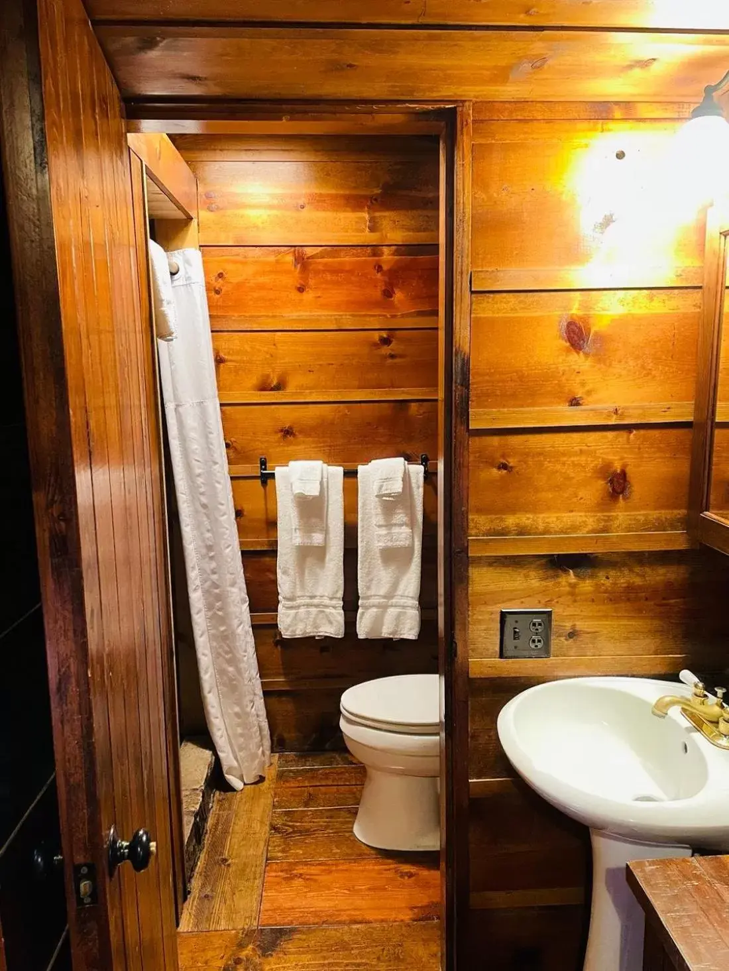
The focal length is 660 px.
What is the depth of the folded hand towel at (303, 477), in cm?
243.8
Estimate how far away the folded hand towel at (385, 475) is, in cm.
245.3
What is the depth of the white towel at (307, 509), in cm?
248.2
